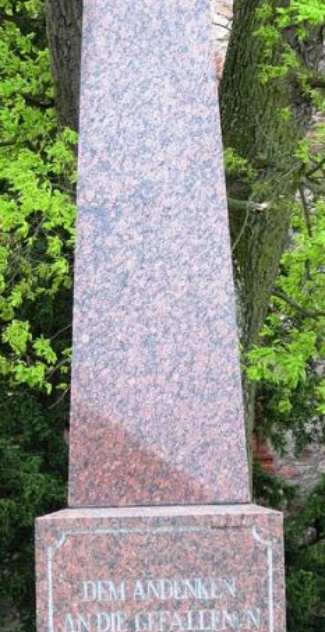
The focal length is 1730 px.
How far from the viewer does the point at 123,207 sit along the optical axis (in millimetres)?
6841

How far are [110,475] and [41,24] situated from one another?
22.9 feet

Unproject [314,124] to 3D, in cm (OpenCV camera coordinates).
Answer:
(127, -159, 1440)

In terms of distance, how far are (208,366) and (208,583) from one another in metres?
0.89

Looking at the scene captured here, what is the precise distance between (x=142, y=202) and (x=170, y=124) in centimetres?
35

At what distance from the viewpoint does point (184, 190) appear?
270 inches

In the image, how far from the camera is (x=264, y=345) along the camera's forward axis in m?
13.0

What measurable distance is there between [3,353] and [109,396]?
9.44m

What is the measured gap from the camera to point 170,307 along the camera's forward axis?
674cm

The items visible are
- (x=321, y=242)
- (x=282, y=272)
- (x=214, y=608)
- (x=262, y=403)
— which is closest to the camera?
(x=214, y=608)

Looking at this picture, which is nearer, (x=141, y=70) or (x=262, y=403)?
(x=141, y=70)

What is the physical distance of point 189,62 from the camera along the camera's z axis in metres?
7.03

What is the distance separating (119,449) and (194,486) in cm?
32

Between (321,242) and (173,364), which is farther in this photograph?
(321,242)

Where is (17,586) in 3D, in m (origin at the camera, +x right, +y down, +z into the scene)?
(-1.37, 2.56, 16.35)

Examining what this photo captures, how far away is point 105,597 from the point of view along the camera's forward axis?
20.5 ft

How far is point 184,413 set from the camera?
6.63 m

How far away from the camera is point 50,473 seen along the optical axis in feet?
52.7

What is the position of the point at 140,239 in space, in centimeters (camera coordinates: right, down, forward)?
(-9, -30, 680)

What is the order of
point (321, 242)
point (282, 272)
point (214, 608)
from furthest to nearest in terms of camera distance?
point (282, 272) → point (321, 242) → point (214, 608)

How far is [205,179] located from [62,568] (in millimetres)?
1680

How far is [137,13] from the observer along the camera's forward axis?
710 centimetres

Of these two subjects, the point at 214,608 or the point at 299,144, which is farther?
the point at 299,144
